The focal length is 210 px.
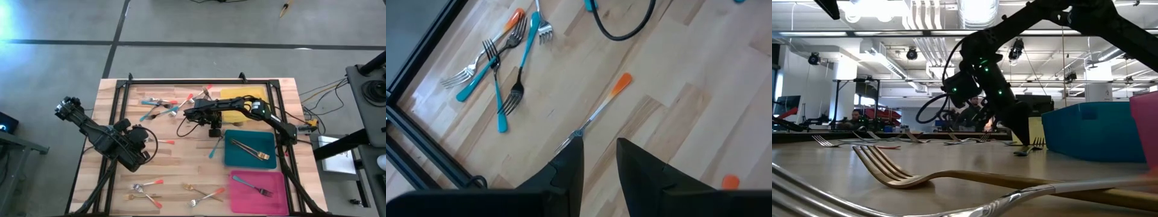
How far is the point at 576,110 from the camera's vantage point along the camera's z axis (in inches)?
13.58

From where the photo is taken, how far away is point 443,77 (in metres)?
0.416

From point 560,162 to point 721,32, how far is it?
35.6 cm

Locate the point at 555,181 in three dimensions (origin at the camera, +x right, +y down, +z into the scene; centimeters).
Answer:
(-0.7, 2.2, 6.1)

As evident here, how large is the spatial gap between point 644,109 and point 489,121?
0.886 feet

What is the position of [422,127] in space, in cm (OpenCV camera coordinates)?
(-30.8, 3.6, 40.8)

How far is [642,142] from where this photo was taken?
31.4cm

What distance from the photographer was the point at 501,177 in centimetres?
35.5

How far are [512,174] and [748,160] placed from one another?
0.356 m

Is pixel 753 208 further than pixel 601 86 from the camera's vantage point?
No

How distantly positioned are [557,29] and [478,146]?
256 millimetres

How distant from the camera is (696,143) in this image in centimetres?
29.7

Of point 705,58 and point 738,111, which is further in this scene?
point 705,58

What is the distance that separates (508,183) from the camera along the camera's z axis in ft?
1.150

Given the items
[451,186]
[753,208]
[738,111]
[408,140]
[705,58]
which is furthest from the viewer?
[408,140]

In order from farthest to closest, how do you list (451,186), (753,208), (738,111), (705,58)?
(451,186) → (705,58) → (738,111) → (753,208)

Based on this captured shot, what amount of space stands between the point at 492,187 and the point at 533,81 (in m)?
0.195

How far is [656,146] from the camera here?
308 mm

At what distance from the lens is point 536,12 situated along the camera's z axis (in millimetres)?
389

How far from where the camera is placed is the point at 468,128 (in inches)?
15.15

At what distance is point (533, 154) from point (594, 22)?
0.824 feet

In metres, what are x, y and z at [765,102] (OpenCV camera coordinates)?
(0.263, -0.009, 0.286)
